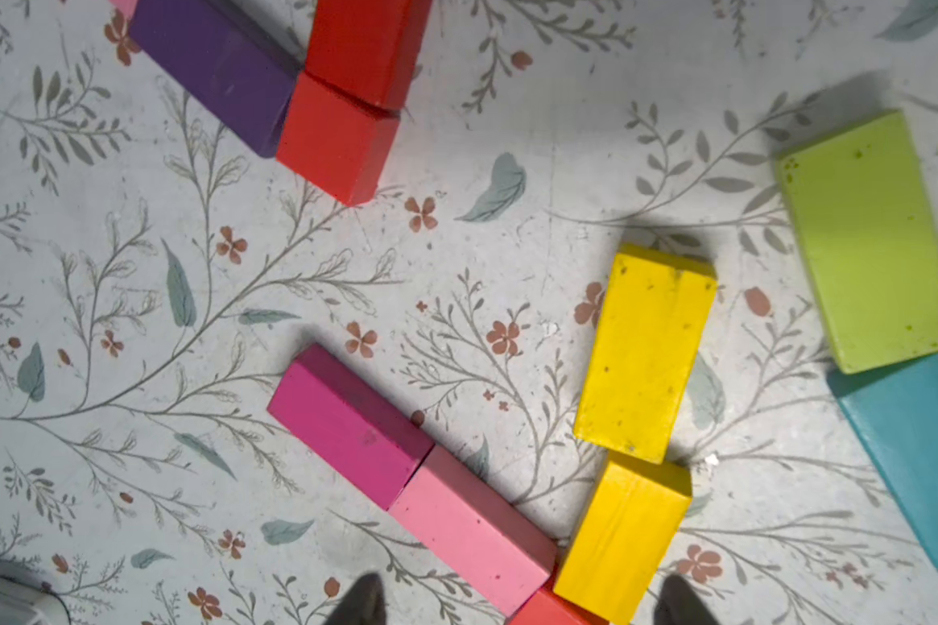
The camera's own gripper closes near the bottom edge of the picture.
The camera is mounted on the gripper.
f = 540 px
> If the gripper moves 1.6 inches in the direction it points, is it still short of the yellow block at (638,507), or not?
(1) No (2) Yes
(2) Yes
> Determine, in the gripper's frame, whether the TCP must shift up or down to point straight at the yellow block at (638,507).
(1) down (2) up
(1) down
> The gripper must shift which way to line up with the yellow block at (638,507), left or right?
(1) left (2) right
(2) right
